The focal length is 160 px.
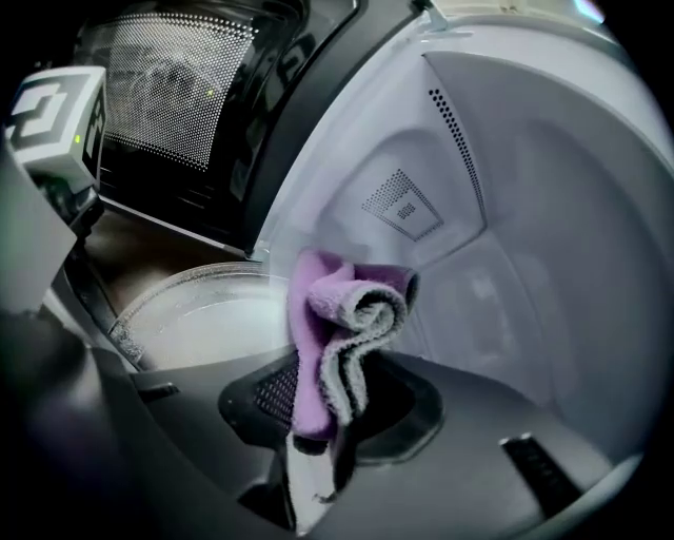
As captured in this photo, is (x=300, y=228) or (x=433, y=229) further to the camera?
(x=433, y=229)

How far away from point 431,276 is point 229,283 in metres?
0.302

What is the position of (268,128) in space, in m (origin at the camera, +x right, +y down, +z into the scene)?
(-0.041, -0.083, 0.072)

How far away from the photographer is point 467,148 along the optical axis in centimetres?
8.2

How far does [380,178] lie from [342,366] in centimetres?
15.2

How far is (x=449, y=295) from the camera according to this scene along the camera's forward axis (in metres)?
0.242

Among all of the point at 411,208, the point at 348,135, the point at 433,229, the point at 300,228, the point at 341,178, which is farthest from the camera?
the point at 433,229

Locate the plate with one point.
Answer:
[201, 311]

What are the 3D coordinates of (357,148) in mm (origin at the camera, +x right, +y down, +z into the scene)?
(12, -72, 82)

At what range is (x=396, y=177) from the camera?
0.135 metres

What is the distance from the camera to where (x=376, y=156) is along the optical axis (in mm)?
108

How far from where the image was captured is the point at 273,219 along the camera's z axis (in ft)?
0.421

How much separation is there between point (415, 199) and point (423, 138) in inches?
3.42

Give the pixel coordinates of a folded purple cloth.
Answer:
[332, 339]

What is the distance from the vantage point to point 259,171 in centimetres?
9.4

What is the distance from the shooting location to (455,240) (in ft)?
0.723

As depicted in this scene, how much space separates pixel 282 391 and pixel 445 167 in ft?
0.661

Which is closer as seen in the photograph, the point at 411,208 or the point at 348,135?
the point at 348,135

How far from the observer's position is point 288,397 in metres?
0.076
